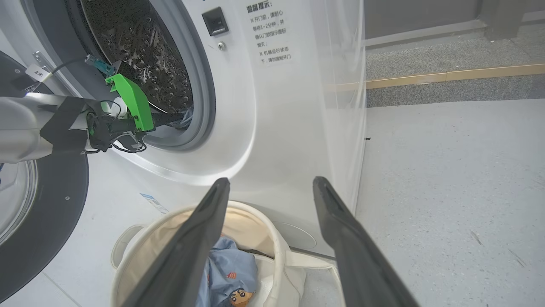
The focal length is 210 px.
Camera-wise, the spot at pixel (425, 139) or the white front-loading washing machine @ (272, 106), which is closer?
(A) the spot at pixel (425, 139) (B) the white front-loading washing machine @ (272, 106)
B
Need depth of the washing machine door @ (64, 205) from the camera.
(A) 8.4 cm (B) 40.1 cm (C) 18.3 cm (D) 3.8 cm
B
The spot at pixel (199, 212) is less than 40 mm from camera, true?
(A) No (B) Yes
A
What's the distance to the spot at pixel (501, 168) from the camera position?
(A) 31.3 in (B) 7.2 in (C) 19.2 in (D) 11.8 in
C
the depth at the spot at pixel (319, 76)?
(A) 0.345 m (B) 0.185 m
B
